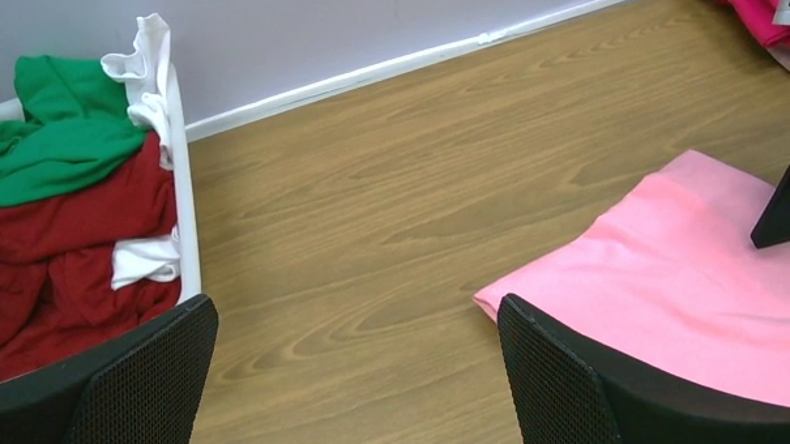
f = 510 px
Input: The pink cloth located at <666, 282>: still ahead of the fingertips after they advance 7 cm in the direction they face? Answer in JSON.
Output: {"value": true}
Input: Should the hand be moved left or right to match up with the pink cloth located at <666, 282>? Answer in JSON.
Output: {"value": "right"}
